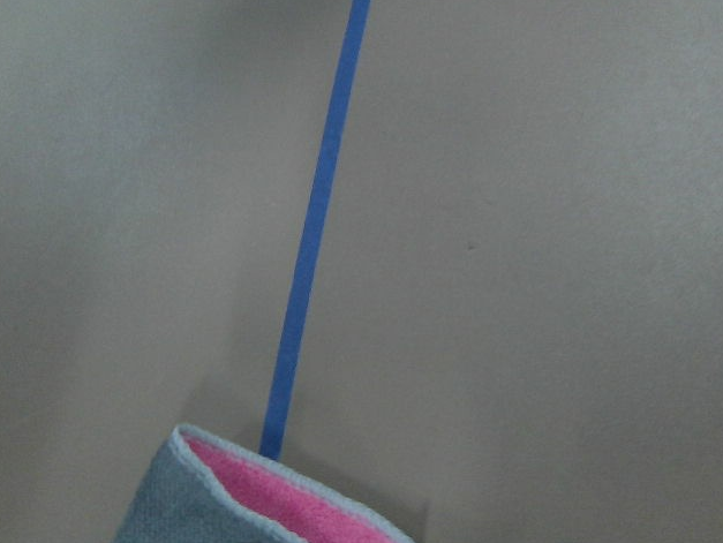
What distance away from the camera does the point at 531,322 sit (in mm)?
216

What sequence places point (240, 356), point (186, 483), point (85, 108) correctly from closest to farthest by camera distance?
1. point (186, 483)
2. point (240, 356)
3. point (85, 108)

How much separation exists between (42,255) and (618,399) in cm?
29.6

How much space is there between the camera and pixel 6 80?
34.6cm

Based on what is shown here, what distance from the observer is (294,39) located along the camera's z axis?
28.9cm

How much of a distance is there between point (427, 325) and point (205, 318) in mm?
107

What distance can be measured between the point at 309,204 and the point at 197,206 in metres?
0.062

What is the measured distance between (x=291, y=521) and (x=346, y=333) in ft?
0.255

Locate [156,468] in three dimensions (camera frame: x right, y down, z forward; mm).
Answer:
(-86, 82, 222)

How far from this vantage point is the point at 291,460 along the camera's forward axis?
0.226m

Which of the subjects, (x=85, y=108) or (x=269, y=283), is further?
(x=85, y=108)

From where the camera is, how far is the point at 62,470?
255mm

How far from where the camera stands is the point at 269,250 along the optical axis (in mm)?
257

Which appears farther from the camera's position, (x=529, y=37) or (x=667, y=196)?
(x=529, y=37)

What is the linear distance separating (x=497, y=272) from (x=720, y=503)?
0.111 metres

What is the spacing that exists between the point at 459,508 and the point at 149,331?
0.544 feet

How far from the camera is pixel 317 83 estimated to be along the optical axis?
0.907 ft

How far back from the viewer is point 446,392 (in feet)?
0.712

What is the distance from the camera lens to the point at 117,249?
28.3 centimetres

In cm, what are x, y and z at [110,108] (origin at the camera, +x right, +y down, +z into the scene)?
(-14.8, -9.6, 31.3)

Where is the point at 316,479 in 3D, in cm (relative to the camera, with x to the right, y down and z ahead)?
(-1.9, 8.6, 22.2)

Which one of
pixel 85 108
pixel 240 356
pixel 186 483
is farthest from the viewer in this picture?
pixel 85 108

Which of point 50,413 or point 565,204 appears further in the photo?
point 50,413
